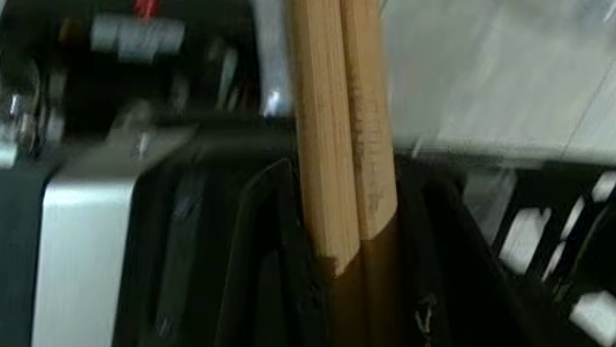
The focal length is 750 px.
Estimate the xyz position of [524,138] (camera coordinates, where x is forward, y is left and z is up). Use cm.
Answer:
(142.6, -40.7, 6.3)

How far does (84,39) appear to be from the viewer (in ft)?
2.60

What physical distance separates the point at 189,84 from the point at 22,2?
0.20m

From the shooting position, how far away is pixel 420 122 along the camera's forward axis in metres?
1.31

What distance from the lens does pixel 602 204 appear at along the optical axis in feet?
2.02

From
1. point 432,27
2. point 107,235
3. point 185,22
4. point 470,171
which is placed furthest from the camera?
point 432,27

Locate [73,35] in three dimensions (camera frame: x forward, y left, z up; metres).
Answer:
(0.780, 0.244, 0.142)

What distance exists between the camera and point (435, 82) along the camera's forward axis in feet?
4.18

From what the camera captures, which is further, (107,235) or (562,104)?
(562,104)

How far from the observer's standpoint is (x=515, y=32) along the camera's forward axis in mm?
1280

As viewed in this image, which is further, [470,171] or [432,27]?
[432,27]

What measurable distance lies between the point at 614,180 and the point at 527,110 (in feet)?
2.56

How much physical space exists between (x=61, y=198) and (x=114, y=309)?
0.08m

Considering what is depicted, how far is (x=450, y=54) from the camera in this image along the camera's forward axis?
49.48 inches

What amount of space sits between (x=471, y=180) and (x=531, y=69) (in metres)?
0.84

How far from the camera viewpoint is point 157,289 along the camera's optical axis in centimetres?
45.0

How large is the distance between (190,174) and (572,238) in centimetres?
33.9

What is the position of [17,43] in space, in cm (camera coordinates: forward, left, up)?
(76.0, 29.4, 13.0)

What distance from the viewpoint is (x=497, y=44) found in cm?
127.9

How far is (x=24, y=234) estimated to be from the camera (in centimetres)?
41.0

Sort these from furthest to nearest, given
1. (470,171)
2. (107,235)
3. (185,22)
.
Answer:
(185,22) > (470,171) > (107,235)

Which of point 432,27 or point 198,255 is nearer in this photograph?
point 198,255

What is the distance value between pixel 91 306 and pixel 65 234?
5.0 centimetres
